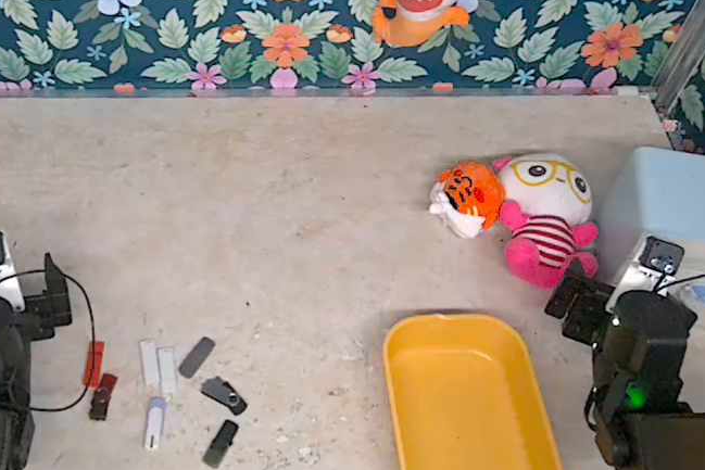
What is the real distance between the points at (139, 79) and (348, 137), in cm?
33.8
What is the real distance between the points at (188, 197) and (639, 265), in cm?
56.8
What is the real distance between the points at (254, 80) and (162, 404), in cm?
54.1
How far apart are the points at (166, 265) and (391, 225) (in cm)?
30.8
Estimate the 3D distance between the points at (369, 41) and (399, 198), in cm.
24.9
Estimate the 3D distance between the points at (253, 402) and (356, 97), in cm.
52.6
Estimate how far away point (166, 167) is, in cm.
114.4
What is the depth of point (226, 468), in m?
0.872
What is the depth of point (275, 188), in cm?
112.0
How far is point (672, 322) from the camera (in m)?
0.715
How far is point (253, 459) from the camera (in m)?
0.881
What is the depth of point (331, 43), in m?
1.200
